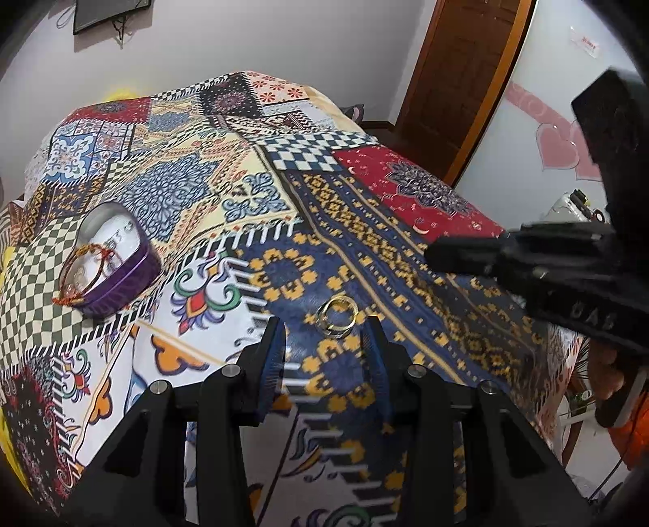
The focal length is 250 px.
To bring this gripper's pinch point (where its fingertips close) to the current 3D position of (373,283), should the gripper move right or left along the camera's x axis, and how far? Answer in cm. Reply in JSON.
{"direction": "right", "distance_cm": 3.0}

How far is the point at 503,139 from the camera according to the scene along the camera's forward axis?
0.803 meters

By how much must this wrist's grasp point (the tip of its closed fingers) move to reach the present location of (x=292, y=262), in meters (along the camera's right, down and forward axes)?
(-0.021, -0.034, 0.028)

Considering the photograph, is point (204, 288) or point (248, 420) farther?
point (204, 288)

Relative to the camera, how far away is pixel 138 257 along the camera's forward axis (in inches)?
5.61

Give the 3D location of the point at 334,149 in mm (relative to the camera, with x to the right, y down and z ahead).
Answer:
(11, -145, 301)

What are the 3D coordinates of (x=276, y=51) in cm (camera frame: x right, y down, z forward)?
(-27.6, -119.1, 102.0)

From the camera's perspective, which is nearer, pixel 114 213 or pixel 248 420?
pixel 248 420

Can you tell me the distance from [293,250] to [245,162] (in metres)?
0.111

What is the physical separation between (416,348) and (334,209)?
142 millimetres

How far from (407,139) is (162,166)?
2053mm

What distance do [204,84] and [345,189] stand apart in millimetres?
636

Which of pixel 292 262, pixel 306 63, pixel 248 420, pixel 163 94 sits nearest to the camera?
pixel 248 420

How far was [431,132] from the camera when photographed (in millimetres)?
1604

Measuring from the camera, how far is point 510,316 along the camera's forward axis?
15.1cm

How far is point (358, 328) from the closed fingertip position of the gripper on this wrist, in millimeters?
19

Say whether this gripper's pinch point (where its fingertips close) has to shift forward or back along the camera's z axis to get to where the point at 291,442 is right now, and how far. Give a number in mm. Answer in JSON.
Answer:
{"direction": "back", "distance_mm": 41}

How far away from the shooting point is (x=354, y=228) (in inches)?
7.75

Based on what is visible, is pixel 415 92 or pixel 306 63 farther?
pixel 415 92

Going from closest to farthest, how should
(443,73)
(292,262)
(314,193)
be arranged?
(292,262), (314,193), (443,73)

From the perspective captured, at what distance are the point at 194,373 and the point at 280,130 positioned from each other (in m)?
0.371

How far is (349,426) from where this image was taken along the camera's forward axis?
9.5 centimetres

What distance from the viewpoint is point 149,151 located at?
33.9cm

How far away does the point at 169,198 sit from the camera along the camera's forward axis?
0.207 meters

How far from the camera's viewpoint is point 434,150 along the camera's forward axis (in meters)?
1.639

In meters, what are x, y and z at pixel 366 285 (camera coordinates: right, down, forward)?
(0.025, 0.015, 0.152)

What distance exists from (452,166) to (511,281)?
1.268 meters
